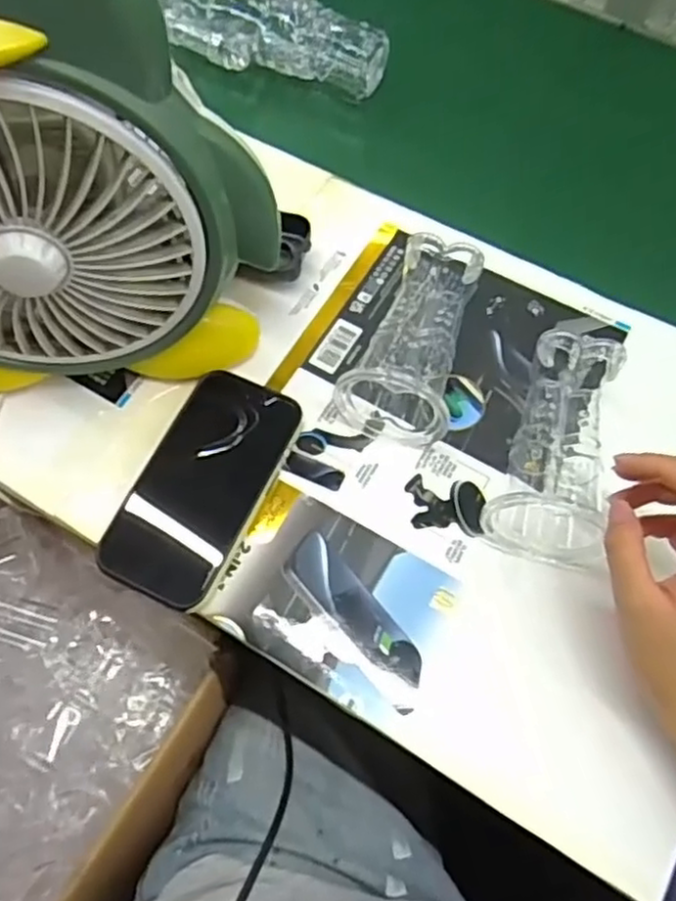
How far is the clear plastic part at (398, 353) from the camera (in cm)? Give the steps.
Edges: (433, 234), (384, 439)
True size ~ 14.0 cm
Apparent size = sqrt((433 - 384)**2 + (439 - 234)**2) = 211 px
Focal length ~ 700 px
Depth = focal length * true size / apparent size = 700 * 14.0 / 211 = 46.4 cm
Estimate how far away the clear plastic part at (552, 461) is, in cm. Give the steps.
Edges: (587, 334), (536, 560)
True size ~ 14.3 cm
Apparent size = sqrt((587 - 536)**2 + (560 - 334)**2) = 232 px
Depth = focal length * true size / apparent size = 700 * 14.3 / 232 = 43.1 cm
